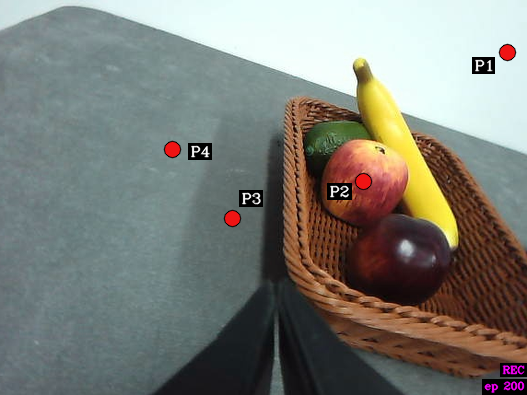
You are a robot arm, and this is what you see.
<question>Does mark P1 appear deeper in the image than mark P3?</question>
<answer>yes</answer>
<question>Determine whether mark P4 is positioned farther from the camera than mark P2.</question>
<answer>yes</answer>
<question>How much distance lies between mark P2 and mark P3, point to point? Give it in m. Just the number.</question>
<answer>0.108</answer>
